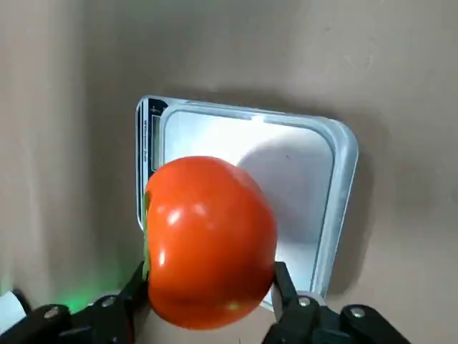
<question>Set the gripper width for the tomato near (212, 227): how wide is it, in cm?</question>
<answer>6.1</answer>
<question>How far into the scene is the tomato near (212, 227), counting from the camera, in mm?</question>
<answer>118</answer>
